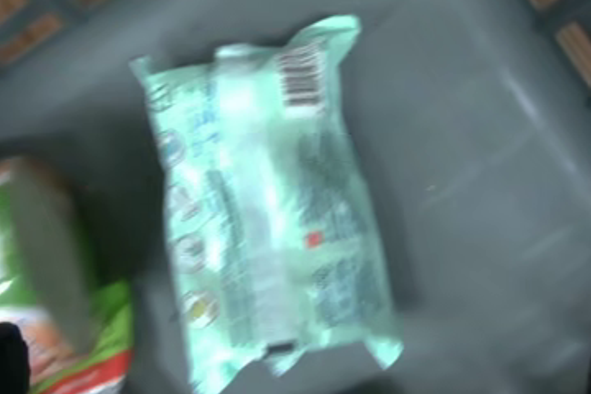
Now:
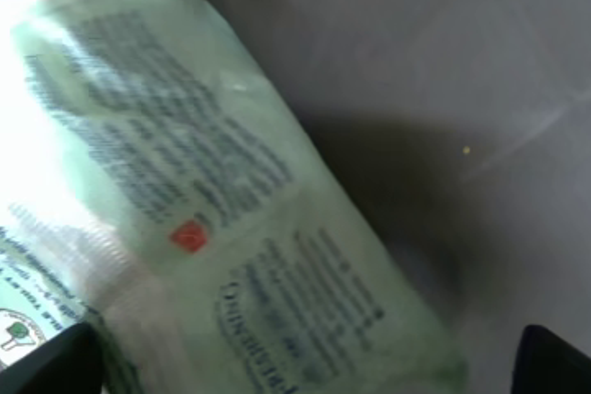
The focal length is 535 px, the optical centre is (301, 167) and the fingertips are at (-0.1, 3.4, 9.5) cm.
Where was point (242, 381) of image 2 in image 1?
[313, 312]
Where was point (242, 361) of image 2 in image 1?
[316, 304]
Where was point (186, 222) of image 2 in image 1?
[315, 232]
